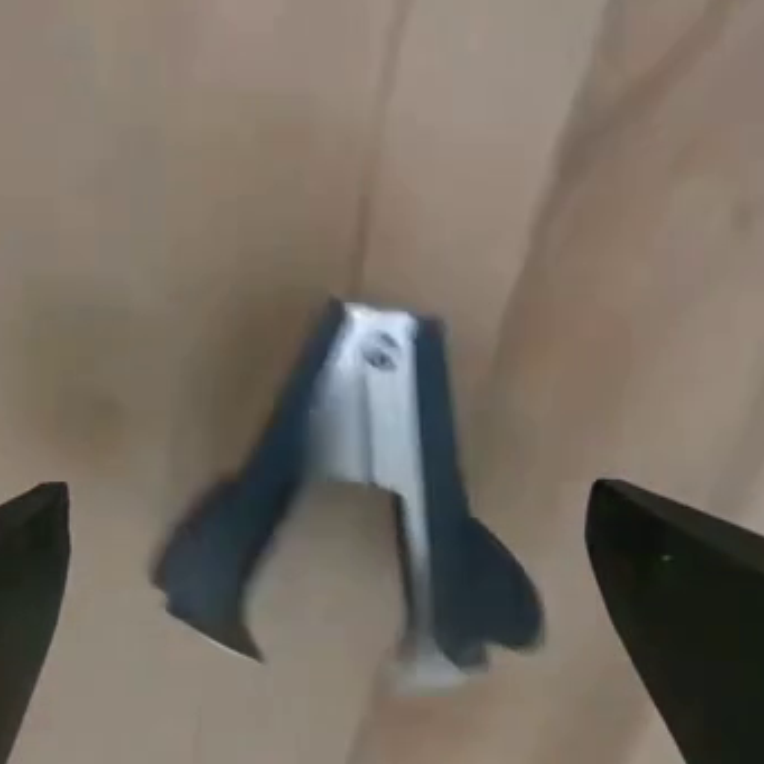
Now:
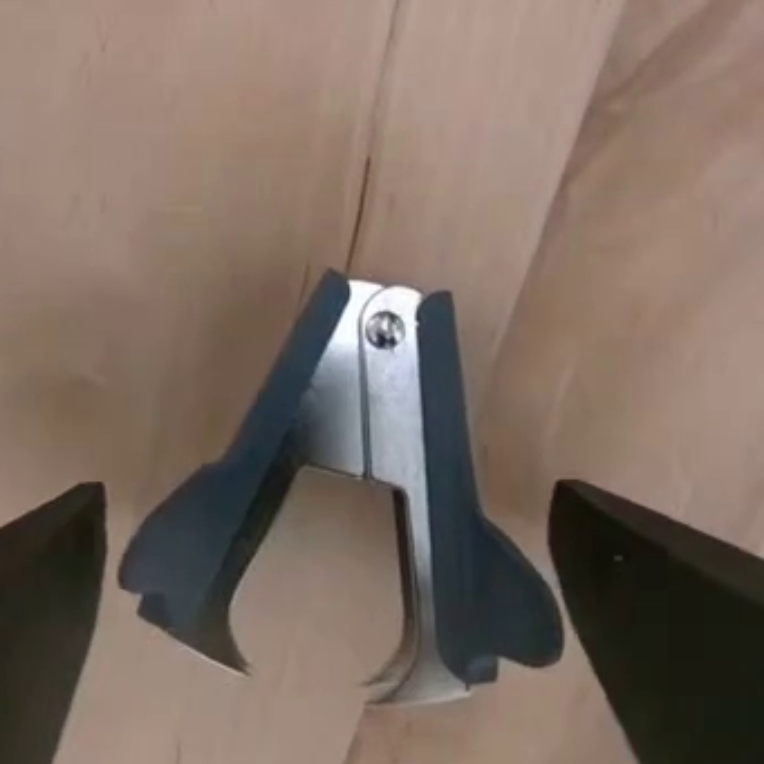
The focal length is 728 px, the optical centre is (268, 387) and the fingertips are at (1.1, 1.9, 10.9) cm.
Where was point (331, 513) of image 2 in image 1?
[338, 516]
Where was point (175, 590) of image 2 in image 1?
[198, 587]
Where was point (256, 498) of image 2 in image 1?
[270, 504]
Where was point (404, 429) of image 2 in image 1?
[402, 441]
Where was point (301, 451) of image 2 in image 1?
[309, 462]
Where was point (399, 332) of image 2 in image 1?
[396, 355]
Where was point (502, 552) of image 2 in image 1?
[491, 548]
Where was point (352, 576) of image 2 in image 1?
[358, 572]
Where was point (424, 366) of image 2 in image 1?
[419, 385]
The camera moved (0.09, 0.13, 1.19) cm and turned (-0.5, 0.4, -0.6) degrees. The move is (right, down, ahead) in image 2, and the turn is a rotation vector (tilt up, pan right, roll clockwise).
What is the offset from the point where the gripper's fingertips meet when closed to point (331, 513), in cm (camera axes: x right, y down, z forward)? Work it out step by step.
Match in image 1: (338, 516)
Lens distortion: small
Without the rotation = (338, 516) rotated by (0.5, -0.4, 0.6) degrees = (331, 510)
Shift in y = 510 − 513 = -3 px, too small to triangulate
Estimated depth ≈ 12.0 cm
Right of the camera = (x − centre x) × depth ÷ focal length = (331 − 268) × 12.0 ÷ 728 = 1.0 cm
Down from the camera = (y − centre y) × depth ÷ focal length = (513 − 387) × 12.0 ÷ 728 = 2.1 cm
Offset = (right, down, depth) − fingertips = (1.0, 2.1, 12.0) − (1.1, 1.9, 10.9) = (-0.1, 0.2, 1.1) cm
Between the fingers? maybe
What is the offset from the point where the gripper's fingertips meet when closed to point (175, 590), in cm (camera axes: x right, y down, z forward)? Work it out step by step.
Match in image 1: (198, 587)
Lens distortion: small
Without the rotation = (198, 587) rotated by (0.5, -0.4, 0.6) degrees = (191, 580)
Shift in x = 191 − 175 = 16 px
Pixels from centre = 191 − 268 = -77 px
Depth = (focal length × move right − pixels from centre × move ahead) ÷ shift = (728 × 0.09 − (-77) × 1.19) ÷ 16 = (65.52 − (-91.63)) ÷ 16 = 157.15 ÷ 16 = 9.8 cm
Right of the camera = (x − centre x) × depth ÷ focal length = (175 − 268) × 9.8 ÷ 728 = -1.3 cm
Down from the camera = (y − centre y) × depth ÷ focal length = (590 − 387) × 9.8 ÷ 728 = 2.7 cm
Offset = (right, down, depth) − fingertips = (-1.3, 2.7, 9.8) − (1.1, 1.9, 10.9) = (-2.4, 0.8, -1.1) cm
Between the fingers? maybe
